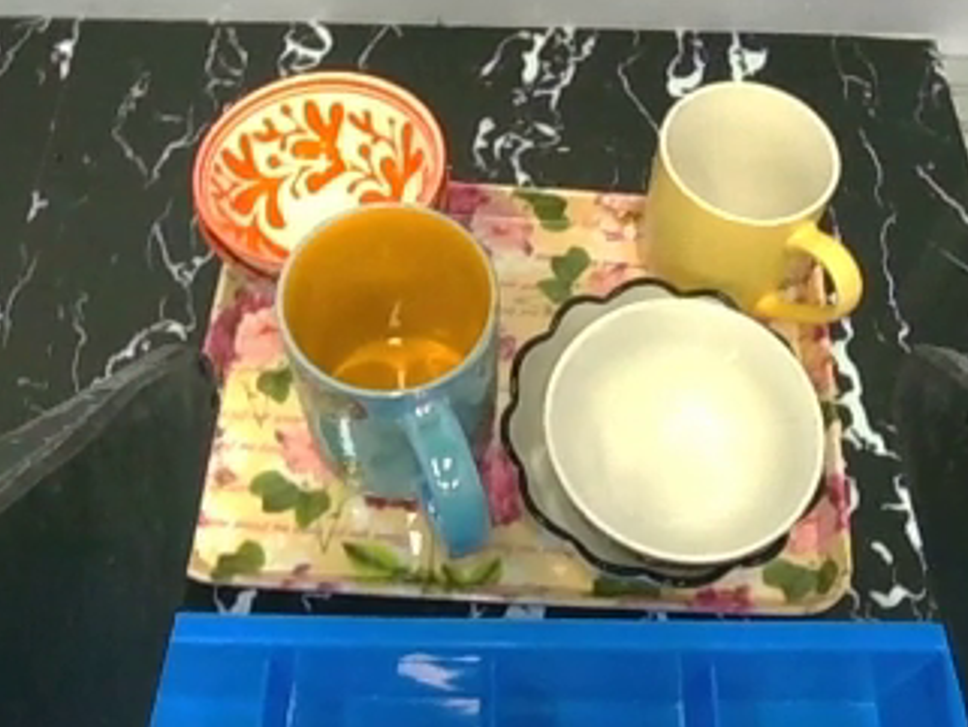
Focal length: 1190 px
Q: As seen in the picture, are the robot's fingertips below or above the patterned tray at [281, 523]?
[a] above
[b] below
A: [a] above
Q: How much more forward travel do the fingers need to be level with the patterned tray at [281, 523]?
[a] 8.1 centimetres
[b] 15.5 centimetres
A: [b] 15.5 centimetres
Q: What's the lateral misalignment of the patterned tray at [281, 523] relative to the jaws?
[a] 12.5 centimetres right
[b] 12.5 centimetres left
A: [b] 12.5 centimetres left
